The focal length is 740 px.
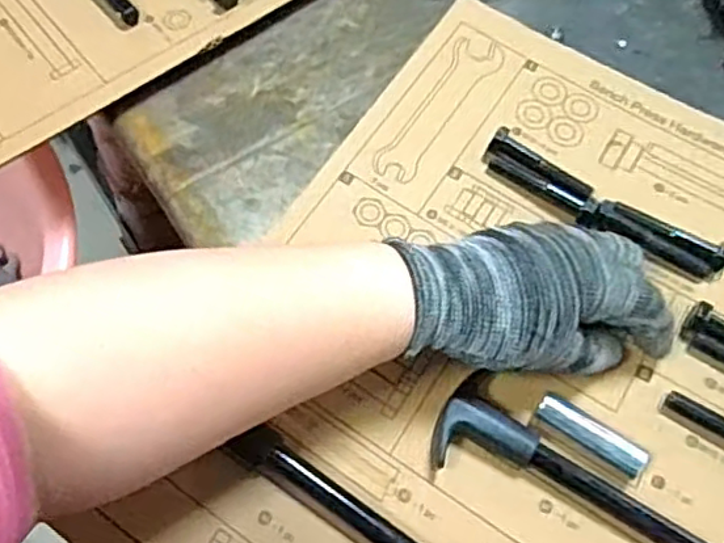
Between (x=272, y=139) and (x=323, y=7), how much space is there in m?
0.109

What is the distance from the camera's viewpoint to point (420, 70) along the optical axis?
1.457 ft

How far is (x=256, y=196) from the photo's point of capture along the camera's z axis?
423 mm

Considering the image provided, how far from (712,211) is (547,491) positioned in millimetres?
185

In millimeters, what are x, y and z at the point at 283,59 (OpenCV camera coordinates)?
(-51, -135, 464)

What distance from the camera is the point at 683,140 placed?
1.453 ft

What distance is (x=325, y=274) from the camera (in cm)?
28.4

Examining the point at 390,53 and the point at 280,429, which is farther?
the point at 390,53

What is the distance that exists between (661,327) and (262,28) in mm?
294

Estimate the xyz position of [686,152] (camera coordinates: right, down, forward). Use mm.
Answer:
(182, -68, 440)

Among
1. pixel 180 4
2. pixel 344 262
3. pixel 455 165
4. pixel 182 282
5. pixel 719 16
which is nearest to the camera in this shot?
pixel 182 282

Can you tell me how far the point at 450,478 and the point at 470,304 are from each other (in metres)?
0.088

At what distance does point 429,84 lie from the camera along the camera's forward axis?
0.439 meters

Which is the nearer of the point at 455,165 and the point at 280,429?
the point at 280,429

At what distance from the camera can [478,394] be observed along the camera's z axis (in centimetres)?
36.5

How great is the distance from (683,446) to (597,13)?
0.944 feet

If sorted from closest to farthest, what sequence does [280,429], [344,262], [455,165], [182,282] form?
1. [182,282]
2. [344,262]
3. [280,429]
4. [455,165]

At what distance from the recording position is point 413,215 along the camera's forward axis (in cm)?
40.2

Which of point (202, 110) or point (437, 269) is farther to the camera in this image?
point (202, 110)

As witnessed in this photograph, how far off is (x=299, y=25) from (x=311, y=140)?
0.295 ft

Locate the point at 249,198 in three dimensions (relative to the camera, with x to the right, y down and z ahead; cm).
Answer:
(-6.6, -4.2, 42.2)

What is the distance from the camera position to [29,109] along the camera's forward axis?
41.6 cm

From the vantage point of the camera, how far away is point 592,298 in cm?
32.5
